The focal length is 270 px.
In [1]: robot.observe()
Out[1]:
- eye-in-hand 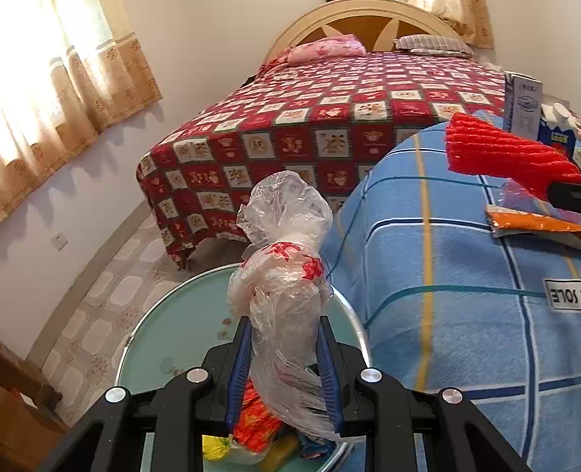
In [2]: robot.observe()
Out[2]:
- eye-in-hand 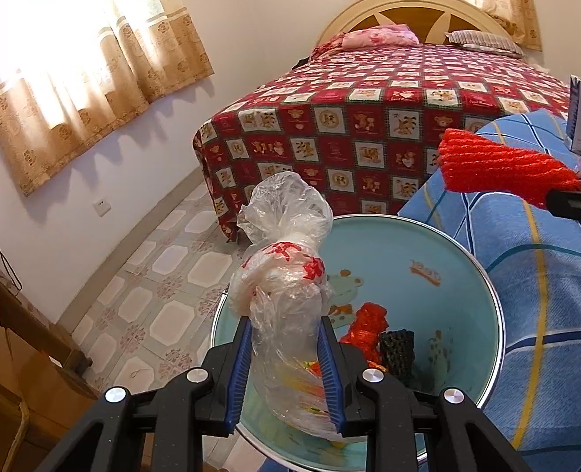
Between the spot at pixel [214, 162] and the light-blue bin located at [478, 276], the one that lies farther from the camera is the spot at pixel [214, 162].
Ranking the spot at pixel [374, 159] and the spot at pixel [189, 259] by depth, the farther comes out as the spot at pixel [189, 259].
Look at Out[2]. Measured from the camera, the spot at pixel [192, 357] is 86cm away.
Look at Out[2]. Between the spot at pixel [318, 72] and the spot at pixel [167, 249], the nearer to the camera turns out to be the spot at pixel [318, 72].
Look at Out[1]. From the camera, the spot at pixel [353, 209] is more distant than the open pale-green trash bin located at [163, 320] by 10cm.
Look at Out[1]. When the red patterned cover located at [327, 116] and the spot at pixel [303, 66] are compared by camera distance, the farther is the spot at pixel [303, 66].
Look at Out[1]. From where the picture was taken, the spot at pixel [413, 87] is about 64cm away.
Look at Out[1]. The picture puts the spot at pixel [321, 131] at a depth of 63cm.
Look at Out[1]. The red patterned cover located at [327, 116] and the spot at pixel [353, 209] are 35cm apart.
